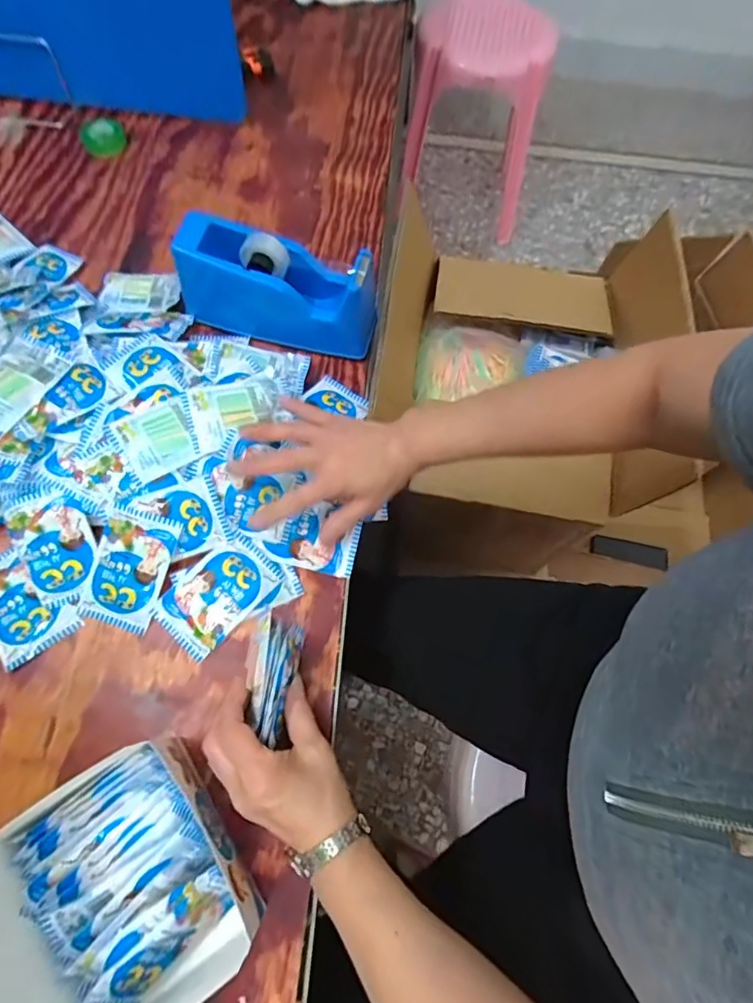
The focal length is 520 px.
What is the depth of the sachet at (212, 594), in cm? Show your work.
Edges: (167, 633), (266, 557)
Actual size ≈ 11.2 cm
Size in the image = sqrt((266 - 167)^2 + (633 - 557)^2) = 125 px
Depth = focal length * actual size / size in the image = 520 * 11.2 / 125 = 46.6 cm
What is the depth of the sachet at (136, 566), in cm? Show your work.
Edges: (154, 518), (120, 629)
Actual size ≈ 10.3 cm
Size in the image = sqrt((154 - 120)^2 + (629 - 518)^2) = 116 px
Depth = focal length * actual size / size in the image = 520 * 10.3 / 116 = 46.2 cm
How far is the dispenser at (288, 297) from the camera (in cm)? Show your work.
Edges: (174, 264), (376, 309)
Actual size ≈ 22.2 cm
Size in the image = sqrt((376 - 174)^2 + (309 - 264)^2) = 207 px
Depth = focal length * actual size / size in the image = 520 * 22.2 / 207 = 55.8 cm
